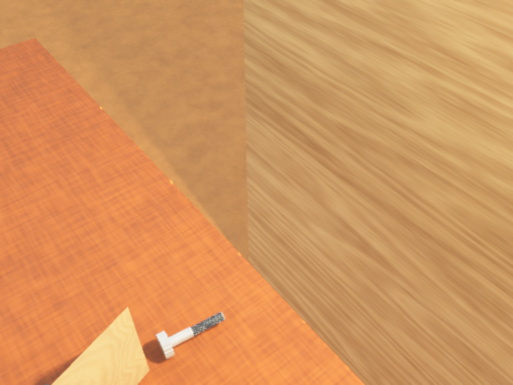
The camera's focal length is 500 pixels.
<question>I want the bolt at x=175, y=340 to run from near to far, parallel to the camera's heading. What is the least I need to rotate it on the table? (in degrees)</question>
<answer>60</answer>
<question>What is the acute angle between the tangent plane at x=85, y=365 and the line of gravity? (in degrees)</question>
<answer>0</answer>
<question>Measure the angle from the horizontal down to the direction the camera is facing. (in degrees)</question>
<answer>46</answer>
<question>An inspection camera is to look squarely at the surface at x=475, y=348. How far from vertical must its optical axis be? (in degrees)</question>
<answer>90</answer>
